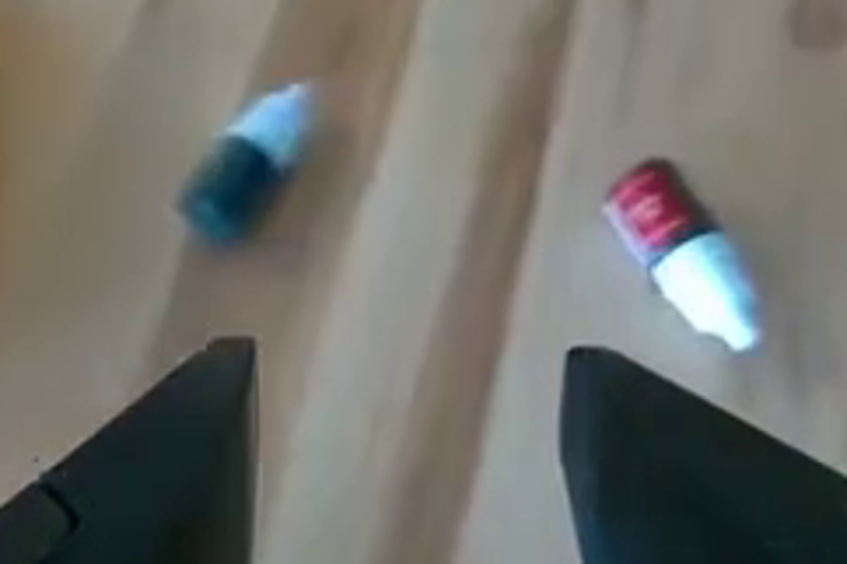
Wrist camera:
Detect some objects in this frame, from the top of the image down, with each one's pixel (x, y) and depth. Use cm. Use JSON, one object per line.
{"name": "blue small bottle", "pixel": [253, 159], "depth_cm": 29.8}
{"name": "red small bottle", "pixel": [652, 211], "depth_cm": 26.9}

